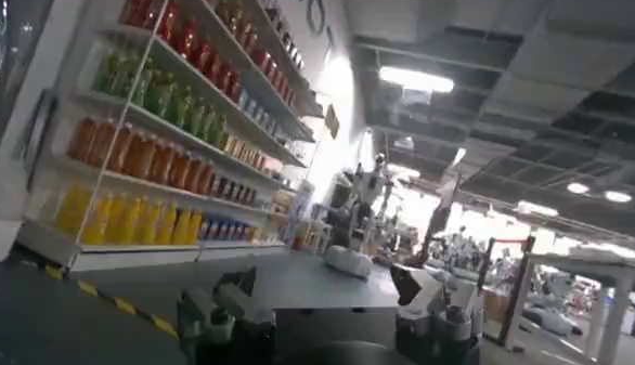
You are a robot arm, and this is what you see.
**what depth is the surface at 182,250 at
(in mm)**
Approximately 2287 millimeters.

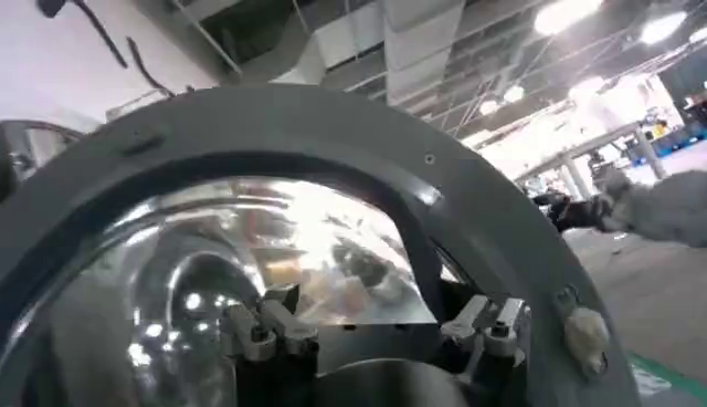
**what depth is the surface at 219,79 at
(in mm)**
Approximately 4571 millimeters.

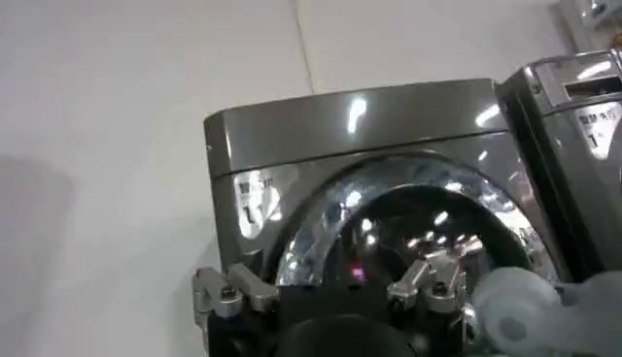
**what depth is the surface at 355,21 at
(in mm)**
Approximately 1638 millimeters.

